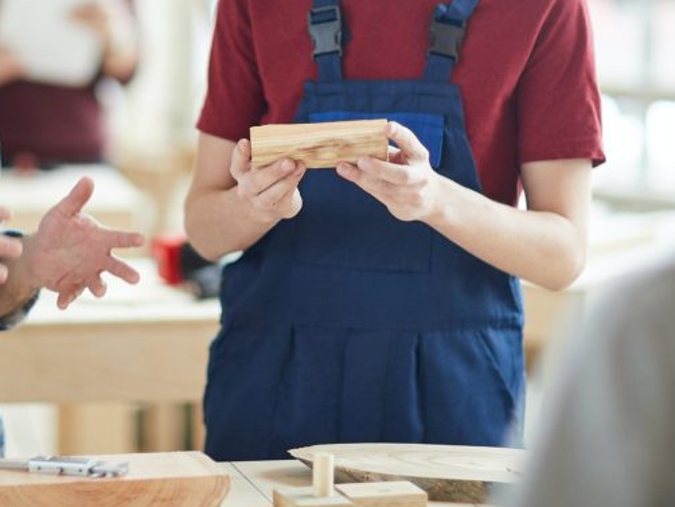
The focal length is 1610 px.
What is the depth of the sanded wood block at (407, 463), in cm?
221.1
